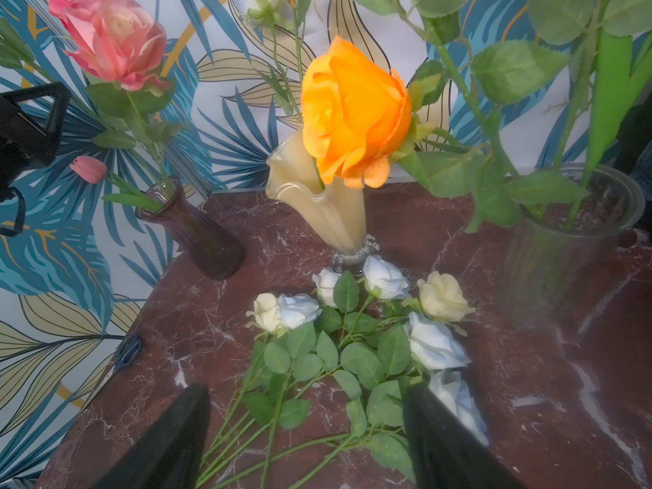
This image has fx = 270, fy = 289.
Prompt: Side offset from my fingertips to the orange rose?
Response: 23 mm right

Prompt: lateral offset of the green stem at [342, 447] from the gripper fingers?
Response: 47 mm right

Prompt: vertical distance from gripper axis to the green stem at [342, 447] (gripper frame)?
Response: 293 mm down

Prompt: Give me the depth of the orange rose.
Response: 128 mm

Prompt: Need depth of the green stem at [342, 447] from the camera.
Response: 354 mm

